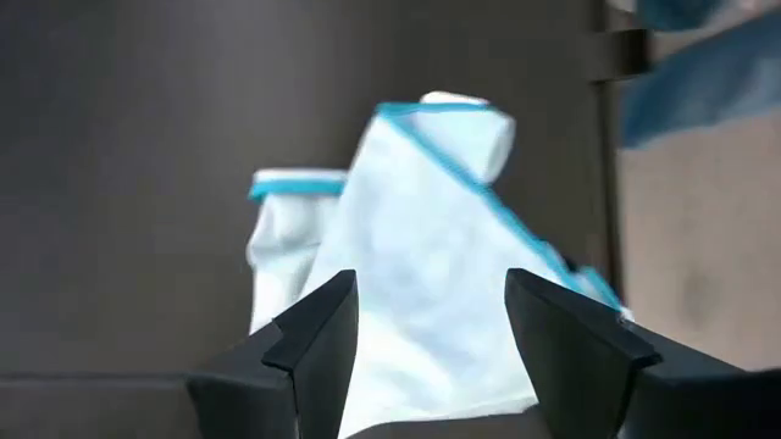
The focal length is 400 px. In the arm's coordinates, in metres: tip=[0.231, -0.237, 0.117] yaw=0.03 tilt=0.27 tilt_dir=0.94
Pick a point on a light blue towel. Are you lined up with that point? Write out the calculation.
Light blue towel: at (426, 281)
Where the gripper would land: (386, 241)
Gap right in the image: about 0.019 m
Gap up in the image: about -0.020 m
Image right, in the arm's axes = (cos(yaw), sin(yaw)) = (cos(0.03), sin(0.03)) = (1.000, 0.030)
Image up, in the arm's axes = (-sin(yaw), cos(yaw)) = (-0.030, 1.000)
Move = gap right * image right + gap up * image up = 0.019 * (1.000, 0.030) + (-0.020) * (-0.030, 1.000) = (0.020, -0.019) m
Target = tip + move = (0.231, -0.237) + (0.020, -0.019) = (0.251, -0.256) m
Distance to move = sqrt(0.020^2 + (-0.019)^2) = 0.028 m
Lined up (within 0.02 m)? 0.028 >= 0.02, so no
